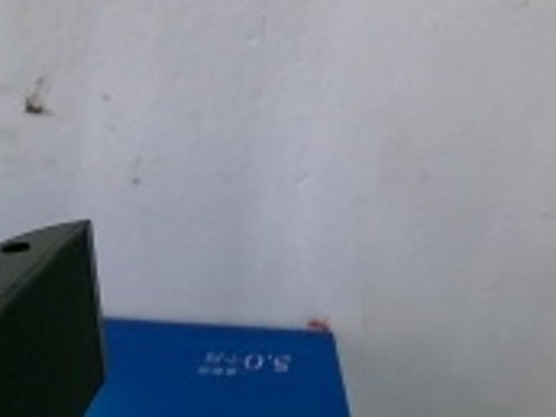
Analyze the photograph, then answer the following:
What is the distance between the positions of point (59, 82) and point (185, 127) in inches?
1.81

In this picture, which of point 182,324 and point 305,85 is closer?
point 305,85

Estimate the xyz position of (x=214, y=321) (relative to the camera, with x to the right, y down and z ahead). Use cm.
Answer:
(-2.5, 4.6, 28.7)

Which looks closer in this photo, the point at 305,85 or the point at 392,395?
the point at 305,85

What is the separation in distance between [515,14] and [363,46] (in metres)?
0.056

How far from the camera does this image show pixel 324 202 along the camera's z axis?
27.2 cm

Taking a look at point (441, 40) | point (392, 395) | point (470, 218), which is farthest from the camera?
point (392, 395)

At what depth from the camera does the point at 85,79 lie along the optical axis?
0.838 feet

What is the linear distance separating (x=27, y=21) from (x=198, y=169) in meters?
0.077

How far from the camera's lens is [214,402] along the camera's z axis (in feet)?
0.768

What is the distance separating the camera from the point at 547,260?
283mm

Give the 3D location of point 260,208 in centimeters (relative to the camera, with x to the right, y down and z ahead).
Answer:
(-0.6, 0.0, 27.2)

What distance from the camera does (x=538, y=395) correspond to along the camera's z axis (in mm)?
304

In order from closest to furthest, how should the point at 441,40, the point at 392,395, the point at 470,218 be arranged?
1. the point at 441,40
2. the point at 470,218
3. the point at 392,395

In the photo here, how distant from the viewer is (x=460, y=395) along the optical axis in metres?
0.302

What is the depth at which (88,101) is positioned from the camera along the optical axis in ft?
0.846

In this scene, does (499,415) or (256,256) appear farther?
(499,415)

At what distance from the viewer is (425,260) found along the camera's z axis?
28.1 centimetres

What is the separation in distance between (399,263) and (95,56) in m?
0.138

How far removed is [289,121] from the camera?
26.2cm

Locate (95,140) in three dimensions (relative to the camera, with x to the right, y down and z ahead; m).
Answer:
(-0.066, -0.024, 0.262)

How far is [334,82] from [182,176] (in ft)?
0.217

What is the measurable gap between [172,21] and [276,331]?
4.92 inches
